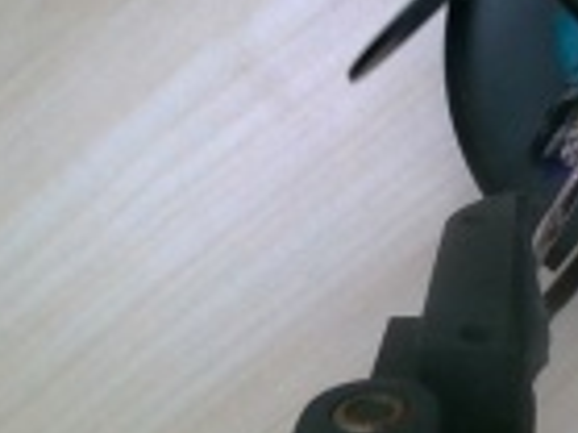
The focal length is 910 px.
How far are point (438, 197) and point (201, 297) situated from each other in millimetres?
87

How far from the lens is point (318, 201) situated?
299 millimetres

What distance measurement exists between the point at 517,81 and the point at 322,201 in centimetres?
7.4

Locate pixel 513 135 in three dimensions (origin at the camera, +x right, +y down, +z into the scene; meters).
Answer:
(0.070, -0.026, 0.277)

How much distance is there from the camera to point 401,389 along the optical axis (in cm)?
7.5

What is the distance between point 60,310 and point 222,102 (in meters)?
0.091

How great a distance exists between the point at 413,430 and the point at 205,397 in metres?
0.261

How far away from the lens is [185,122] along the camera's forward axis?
0.306m

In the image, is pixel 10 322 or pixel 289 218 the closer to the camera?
pixel 289 218

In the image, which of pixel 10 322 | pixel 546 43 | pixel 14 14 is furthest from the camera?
pixel 10 322

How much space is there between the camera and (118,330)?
0.327 m

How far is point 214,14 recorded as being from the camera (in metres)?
0.297

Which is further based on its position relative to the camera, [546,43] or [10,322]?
[10,322]

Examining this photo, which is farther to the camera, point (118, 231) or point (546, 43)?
point (118, 231)

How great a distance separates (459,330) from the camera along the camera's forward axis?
78 mm

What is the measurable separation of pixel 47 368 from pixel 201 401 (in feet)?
0.176

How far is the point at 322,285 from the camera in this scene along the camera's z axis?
0.304 meters

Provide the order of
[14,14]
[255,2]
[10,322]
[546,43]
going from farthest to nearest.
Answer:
[10,322] → [14,14] → [255,2] → [546,43]

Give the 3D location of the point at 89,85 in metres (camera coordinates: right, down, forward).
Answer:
(-0.061, -0.042, 0.312)

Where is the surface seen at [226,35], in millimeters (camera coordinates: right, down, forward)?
(-18, -57, 297)

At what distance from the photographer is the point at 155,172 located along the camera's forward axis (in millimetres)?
312

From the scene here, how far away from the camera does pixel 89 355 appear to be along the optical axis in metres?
0.332

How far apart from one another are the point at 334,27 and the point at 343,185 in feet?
0.163
